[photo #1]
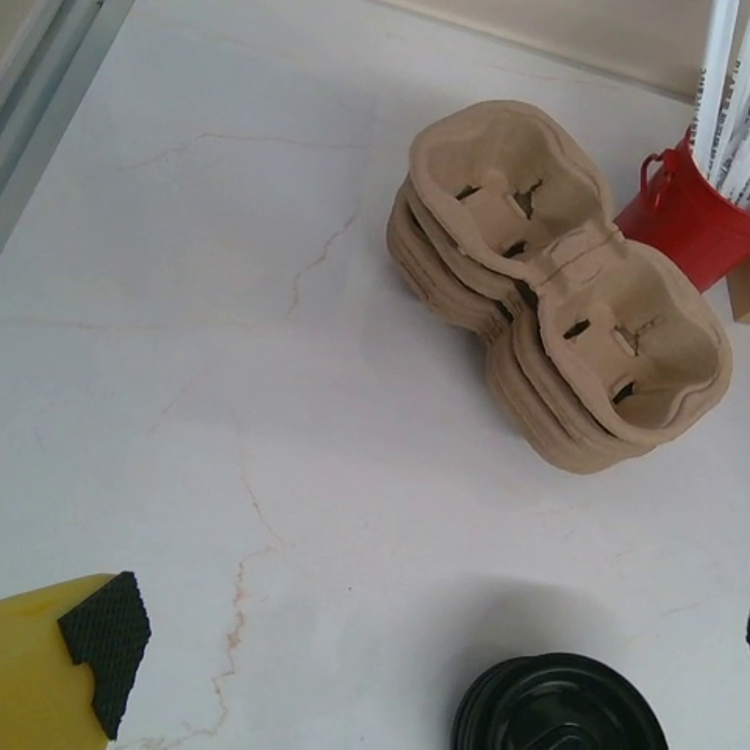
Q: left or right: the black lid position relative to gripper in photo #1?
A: Right
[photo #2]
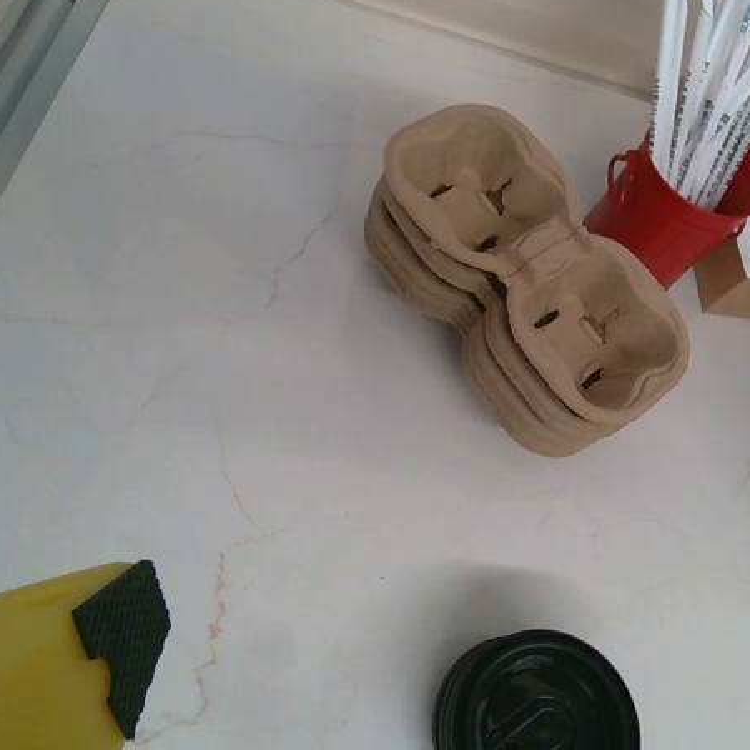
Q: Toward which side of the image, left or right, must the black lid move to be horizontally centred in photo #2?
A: Left
